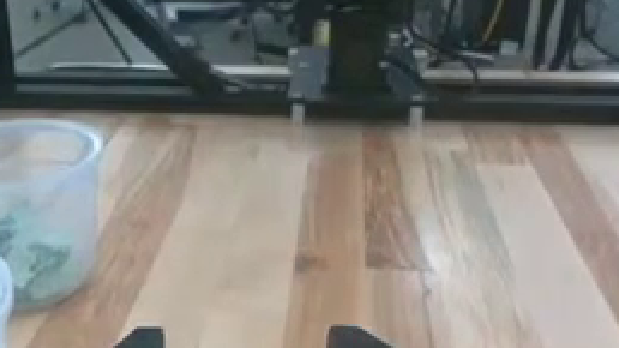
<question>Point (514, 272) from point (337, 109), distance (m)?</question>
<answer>approximately 0.294m</answer>
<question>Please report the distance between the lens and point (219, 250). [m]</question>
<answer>approximately 0.501m</answer>
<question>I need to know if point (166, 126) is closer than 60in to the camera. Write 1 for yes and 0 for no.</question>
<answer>1</answer>
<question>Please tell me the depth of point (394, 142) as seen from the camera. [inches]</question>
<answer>approximately 27.5in</answer>
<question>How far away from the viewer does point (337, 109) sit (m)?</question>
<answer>approximately 0.742m</answer>
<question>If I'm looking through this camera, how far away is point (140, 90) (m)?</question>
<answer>approximately 0.774m</answer>
